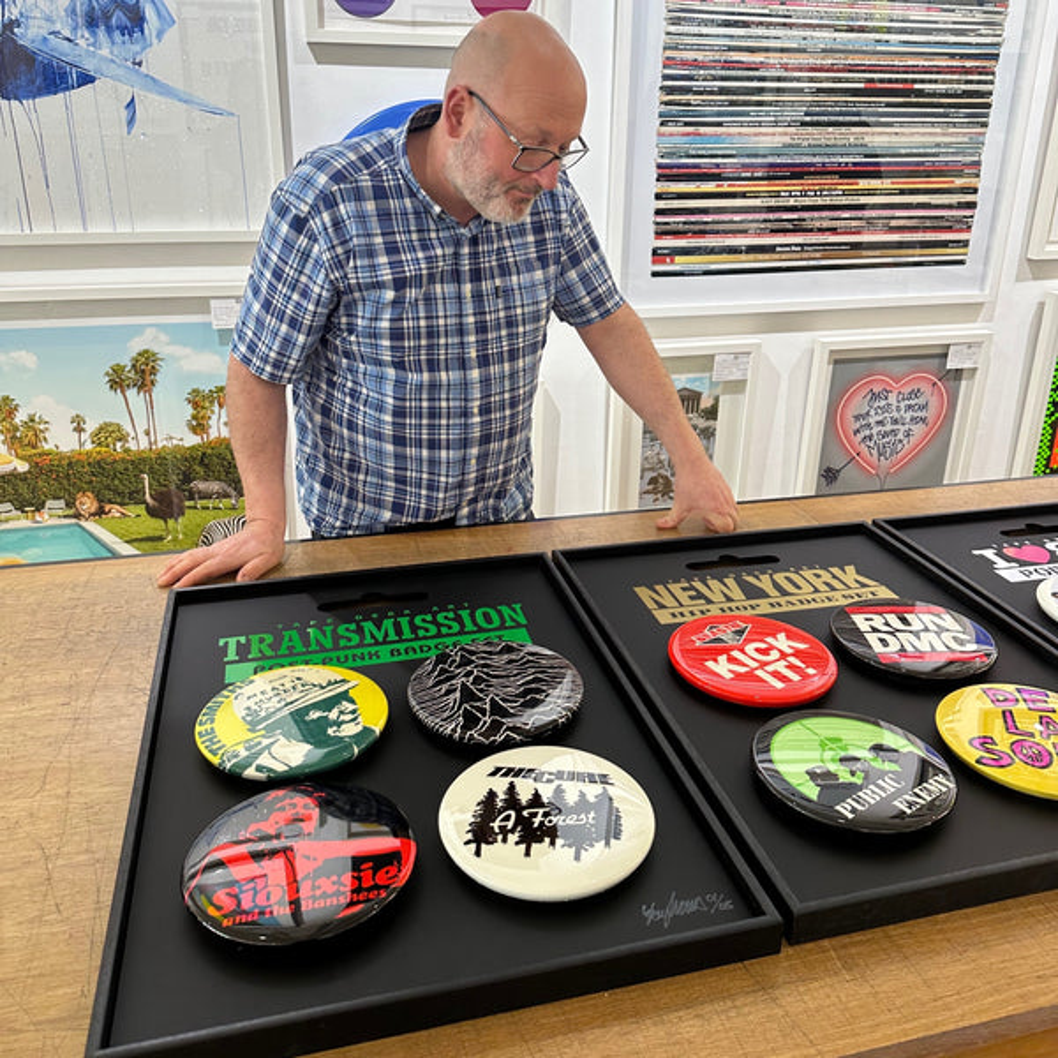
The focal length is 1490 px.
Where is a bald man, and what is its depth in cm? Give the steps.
Position in the image: (434, 314)
Edge pixels: (249, 579), (572, 55)
Size in the image = √((572 − 249)² + (579 − 55)²) = 616 px
Actual size ≈ 70.8 cm
Depth = focal length × actual size / size in the image = 1490 × 70.8 / 616 = 171.3 cm
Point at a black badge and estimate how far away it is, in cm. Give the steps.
Position in the image: (914, 639)
Edge pixels: (831, 623), (997, 655)
Size in the image = √((997 − 831)² + (655 − 623)²) = 169 px
Actual size ≈ 15.3 cm
Depth = focal length × actual size / size in the image = 1490 × 15.3 / 169 = 134.9 cm
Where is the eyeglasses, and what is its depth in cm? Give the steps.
Position in the image: (535, 152)
Edge pixels: (468, 90), (570, 168)
Size in the image = √((570 − 468)² + (168 − 90)²) = 128 px
Actual size ≈ 14.0 cm
Depth = focal length × actual size / size in the image = 1490 × 14.0 / 128 = 163.0 cm
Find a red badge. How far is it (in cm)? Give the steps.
Position in the image: (752, 660)
Edge pixels: (669, 644), (836, 676)
Size in the image = √((836 − 669)² + (676 − 644)²) = 170 px
Actual size ≈ 15.1 cm
Depth = focal length × actual size / size in the image = 1490 × 15.1 / 170 = 132.3 cm
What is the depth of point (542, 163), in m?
1.630
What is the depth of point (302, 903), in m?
1.077
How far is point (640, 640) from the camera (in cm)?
137.9
